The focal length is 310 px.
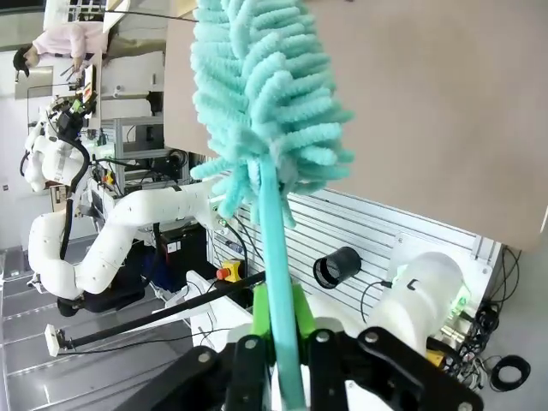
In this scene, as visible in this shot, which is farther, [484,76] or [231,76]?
[484,76]

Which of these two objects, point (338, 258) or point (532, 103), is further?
point (338, 258)

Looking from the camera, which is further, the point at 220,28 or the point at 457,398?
the point at 220,28

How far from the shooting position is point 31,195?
4.961 meters

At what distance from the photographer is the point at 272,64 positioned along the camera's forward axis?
14.5 cm

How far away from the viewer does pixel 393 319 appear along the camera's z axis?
0.432 meters

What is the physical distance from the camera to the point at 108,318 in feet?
12.486

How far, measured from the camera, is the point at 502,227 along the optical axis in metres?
0.387

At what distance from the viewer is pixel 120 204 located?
0.869 m

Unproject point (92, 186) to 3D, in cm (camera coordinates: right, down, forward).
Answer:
(-186.5, -25.5, 279.4)

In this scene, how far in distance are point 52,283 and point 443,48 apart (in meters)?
1.069

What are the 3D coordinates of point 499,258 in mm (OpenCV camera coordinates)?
(482, 101, 535)

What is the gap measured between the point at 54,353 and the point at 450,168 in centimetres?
76.4

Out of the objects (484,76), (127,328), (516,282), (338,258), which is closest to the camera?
(484,76)

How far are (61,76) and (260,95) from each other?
673.8cm

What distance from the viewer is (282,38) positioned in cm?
15.4

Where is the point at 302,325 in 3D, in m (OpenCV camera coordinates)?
(0.012, 0.049, 0.127)

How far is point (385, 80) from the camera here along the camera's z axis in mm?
483

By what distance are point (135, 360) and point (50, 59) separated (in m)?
5.670

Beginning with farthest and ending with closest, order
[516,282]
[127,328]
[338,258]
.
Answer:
[516,282] > [338,258] > [127,328]

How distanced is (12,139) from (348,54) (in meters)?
6.594

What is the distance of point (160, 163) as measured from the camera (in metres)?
2.609

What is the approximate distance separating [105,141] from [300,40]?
8.787ft
